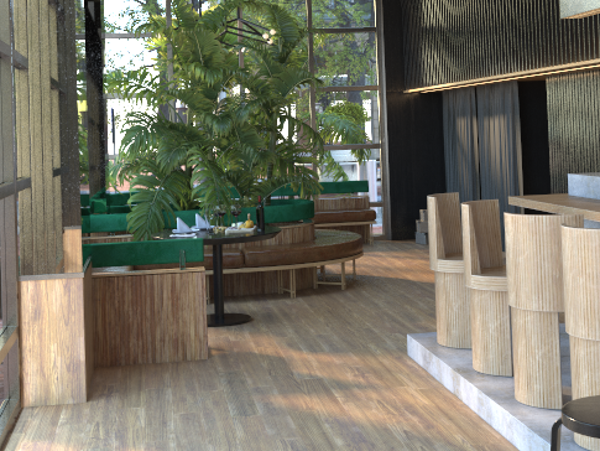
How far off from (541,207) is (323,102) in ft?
26.8

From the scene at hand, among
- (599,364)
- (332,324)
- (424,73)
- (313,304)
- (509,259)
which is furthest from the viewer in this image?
(424,73)

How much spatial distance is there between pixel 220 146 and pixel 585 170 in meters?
3.69

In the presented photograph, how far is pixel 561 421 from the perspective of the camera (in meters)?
3.53

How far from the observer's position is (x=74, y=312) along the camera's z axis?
267 inches

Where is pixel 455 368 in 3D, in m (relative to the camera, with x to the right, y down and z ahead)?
(0.93, 0.83, 6.63)

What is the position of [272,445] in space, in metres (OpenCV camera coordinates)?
(-0.13, 1.10, 5.76)

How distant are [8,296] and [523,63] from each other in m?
5.65

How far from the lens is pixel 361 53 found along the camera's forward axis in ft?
49.9

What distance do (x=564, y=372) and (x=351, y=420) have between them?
128 cm

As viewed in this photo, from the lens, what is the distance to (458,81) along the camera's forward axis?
12.5 m

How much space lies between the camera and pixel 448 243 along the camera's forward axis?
7.49 metres

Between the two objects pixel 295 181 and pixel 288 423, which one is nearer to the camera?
pixel 288 423

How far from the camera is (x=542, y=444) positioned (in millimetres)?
5143

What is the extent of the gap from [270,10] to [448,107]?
4.10m

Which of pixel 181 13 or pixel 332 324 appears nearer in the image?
pixel 332 324

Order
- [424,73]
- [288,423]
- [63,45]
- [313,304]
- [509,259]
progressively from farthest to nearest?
[424,73] → [313,304] → [63,45] → [288,423] → [509,259]

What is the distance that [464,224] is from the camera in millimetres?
6455

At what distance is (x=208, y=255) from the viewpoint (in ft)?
33.7

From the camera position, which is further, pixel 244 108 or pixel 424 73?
pixel 424 73

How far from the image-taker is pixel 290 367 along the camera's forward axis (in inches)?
297

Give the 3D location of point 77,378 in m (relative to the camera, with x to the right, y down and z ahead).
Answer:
(-1.34, 0.90, 6.82)

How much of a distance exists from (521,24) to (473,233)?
176 inches
